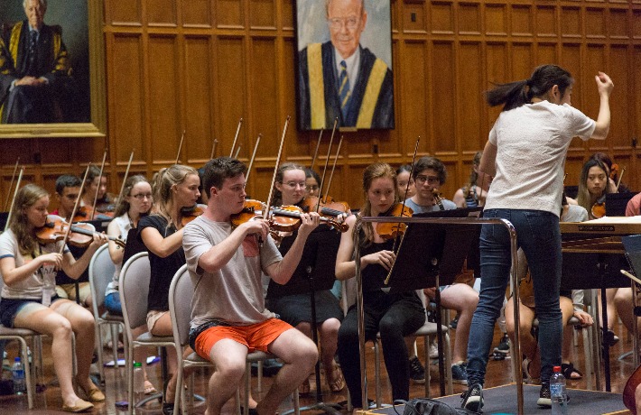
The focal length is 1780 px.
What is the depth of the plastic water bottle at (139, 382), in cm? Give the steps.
Opposite edges: (138, 362), (138, 401)
Real size ≈ 23.2 cm
Size in the image = 401 - 362 = 39 px
Depth = focal length * real size / size in the image = 1780 * 23.2 / 39 = 1058.9 cm
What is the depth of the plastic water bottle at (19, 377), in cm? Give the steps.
Opposite edges: (16, 356), (19, 394)
Real size ≈ 22.6 cm
Size in the image = sqrt((19 - 16)^2 + (394 - 356)^2) = 38 px
Depth = focal length * real size / size in the image = 1780 * 22.6 / 38 = 1058.6 cm
